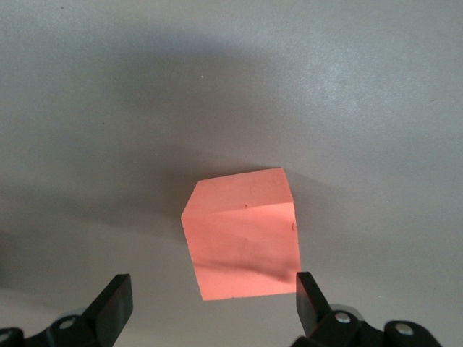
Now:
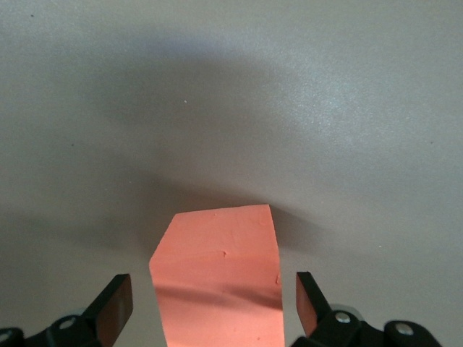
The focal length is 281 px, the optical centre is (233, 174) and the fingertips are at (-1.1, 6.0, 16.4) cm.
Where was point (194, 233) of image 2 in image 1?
[218, 194]
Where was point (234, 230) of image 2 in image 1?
[253, 189]
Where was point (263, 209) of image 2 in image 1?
[278, 171]
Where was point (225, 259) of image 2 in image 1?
[246, 210]
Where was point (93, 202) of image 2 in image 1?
[124, 175]
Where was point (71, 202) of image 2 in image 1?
[104, 176]
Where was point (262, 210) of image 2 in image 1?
[277, 172]
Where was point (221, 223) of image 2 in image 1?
[240, 184]
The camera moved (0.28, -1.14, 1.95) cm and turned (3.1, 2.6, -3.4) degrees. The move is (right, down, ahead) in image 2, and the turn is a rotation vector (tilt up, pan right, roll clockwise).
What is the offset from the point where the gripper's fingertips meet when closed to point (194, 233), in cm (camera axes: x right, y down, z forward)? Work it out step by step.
Match in image 1: (218, 194)
Lens distortion: small
With the camera's turn undone = (218, 194) rotated by (-3.1, -2.6, 3.4) degrees = (203, 208)
Disparity in y = 208 - 233 = -25 px
Pixels from centre = 208 - 174 = 34 px
Depth = (focal length × move down - pixels from centre × move ahead) / disparity = (281 × (-1.14) - 34 × 1.95) / (-25) = (-320.34 - 66.3) / (-25) = -386.64 / (-25) = 15.5 cm
Right of the camera = (x - centre x) × depth / focal length = (194 - 233) × 15.5 / 281 = -2.2 cm
Down from the camera = (y - centre y) × depth / focal length = (233 - 174) × 15.5 / 281 = 3.3 cm
Offset = (right, down, depth) - fingertips = (-2.2, 3.3, 15.5) - (-1.1, 6.0, 16.4) = (-1.1, -2.7, -0.9) cm
Between the fingers? no
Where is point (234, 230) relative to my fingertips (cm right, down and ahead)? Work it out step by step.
Match in image 1: (253, 189)
Lens distortion: small
With the camera's turn undone = (253, 189) rotated by (-3.1, -2.6, 3.4) degrees = (239, 205)
Disparity in y = 205 - 230 = -25 px
Pixels from centre = 205 - 174 = 31 px
Depth = (focal length × move down - pixels from centre × move ahead) / disparity = (281 × (-1.14) - 31 × 1.95) / (-25) = (-320.34 - 60.45) / (-25) = -380.79 / (-25) = 15.2 cm
Right of the camera = (x - centre x) × depth / focal length = (234 - 233) × 15.2 / 281 = 0.1 cm
Down from the camera = (y - centre y) × depth / focal length = (230 - 174) × 15.2 / 281 = 3.0 cm
Offset = (right, down, depth) - fingertips = (0.1, 3.0, 15.2) - (-1.1, 6.0, 16.4) = (1.2, -3.0, -1.2) cm
Between the fingers? no
